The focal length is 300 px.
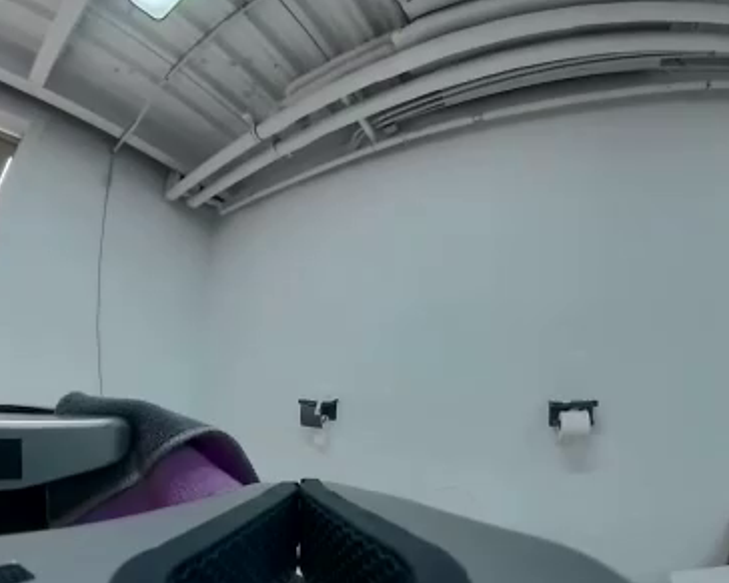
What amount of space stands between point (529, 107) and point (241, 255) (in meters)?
1.93

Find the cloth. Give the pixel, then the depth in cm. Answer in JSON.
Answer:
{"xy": [163, 455], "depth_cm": 11.8}

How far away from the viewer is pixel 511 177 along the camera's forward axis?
1.40 metres

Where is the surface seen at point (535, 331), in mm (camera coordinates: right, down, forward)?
(697, 145, 1182)

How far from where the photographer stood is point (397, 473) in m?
1.21

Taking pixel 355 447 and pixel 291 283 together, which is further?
pixel 291 283

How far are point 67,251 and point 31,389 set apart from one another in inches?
31.68

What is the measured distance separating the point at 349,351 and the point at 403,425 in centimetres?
44.3

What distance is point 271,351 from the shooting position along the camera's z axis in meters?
1.68

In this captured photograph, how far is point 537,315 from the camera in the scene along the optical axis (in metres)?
1.20

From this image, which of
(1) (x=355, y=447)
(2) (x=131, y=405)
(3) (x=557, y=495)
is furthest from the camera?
(1) (x=355, y=447)

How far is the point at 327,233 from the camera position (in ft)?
5.76

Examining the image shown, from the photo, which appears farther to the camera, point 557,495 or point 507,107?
point 507,107

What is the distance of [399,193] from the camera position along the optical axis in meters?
1.63

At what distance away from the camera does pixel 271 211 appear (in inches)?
79.86

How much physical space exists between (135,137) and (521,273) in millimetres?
2295

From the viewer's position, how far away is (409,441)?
48.73 inches

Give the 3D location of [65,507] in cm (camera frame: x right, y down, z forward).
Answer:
(-15.9, 11.6, 8.7)
